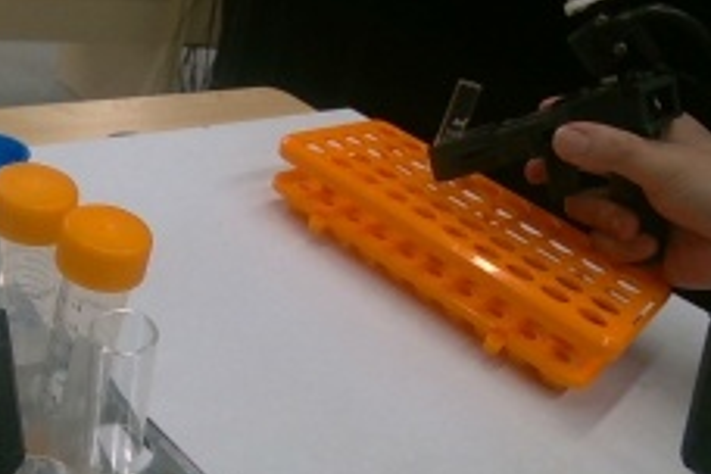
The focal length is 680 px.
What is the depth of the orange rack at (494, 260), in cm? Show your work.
True size ≈ 23.8 cm
Opposite edges: (281, 149), (629, 344)
Size in pixels = sqrt((629 - 281)^2 + (344 - 149)^2) = 399 px
Distance = focal length * true size / size in pixels = 680 * 23.8 / 399 = 40.6 cm
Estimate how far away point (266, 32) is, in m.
1.451
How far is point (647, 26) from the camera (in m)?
0.365
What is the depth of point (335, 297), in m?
0.399
